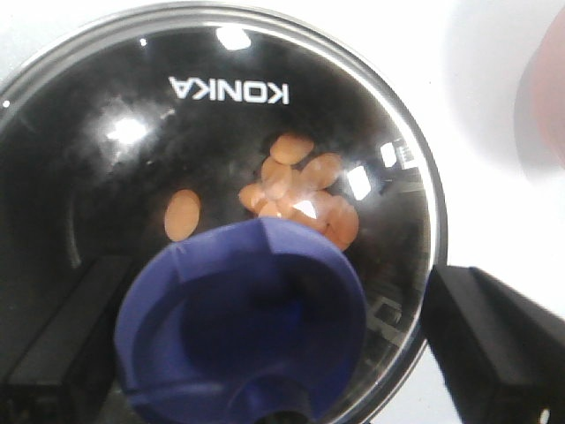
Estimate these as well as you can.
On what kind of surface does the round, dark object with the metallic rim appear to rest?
It appears to rest on a plain white surface.
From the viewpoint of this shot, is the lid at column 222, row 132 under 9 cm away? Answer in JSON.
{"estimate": false}
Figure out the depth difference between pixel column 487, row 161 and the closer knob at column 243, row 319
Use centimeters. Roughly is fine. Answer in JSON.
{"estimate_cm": 17}
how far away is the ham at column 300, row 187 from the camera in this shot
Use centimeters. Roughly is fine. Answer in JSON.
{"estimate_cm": 23}
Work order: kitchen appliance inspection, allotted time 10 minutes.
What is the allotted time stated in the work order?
10 minutes
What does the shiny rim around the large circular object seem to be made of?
The rim seems to be made of polished metal.
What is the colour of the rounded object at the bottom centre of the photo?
Dark blue
